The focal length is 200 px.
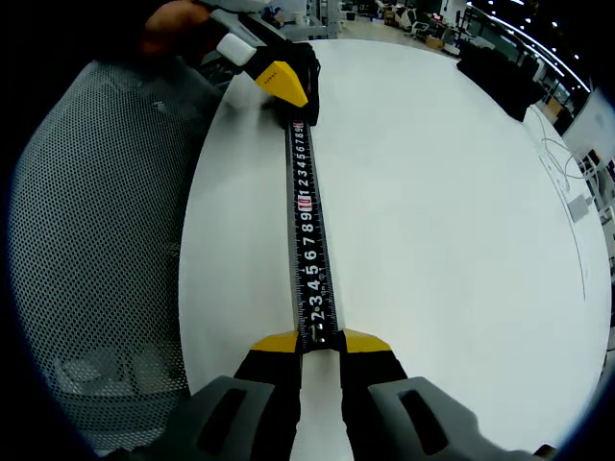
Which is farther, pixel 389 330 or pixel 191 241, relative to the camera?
pixel 191 241

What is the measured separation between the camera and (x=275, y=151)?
184 millimetres

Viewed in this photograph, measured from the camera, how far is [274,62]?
0.118 meters

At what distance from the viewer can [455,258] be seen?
138mm

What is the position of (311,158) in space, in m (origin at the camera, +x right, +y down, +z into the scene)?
(-0.003, -0.064, 0.162)

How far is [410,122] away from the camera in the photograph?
0.196 m

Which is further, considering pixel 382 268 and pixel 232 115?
pixel 232 115

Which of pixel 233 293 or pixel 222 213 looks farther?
pixel 222 213

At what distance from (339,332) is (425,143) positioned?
0.667 feet

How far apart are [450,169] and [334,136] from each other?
0.410 feet

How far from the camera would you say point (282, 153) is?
183 mm

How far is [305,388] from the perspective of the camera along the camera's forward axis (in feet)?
0.364

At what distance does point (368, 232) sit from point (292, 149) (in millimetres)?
94

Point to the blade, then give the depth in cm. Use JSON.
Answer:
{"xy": [305, 221], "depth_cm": 14.0}

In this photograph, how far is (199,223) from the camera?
0.160 m

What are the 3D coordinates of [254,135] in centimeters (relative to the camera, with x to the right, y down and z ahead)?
(-6.7, -10.9, 19.5)

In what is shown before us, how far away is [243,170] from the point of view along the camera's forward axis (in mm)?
178
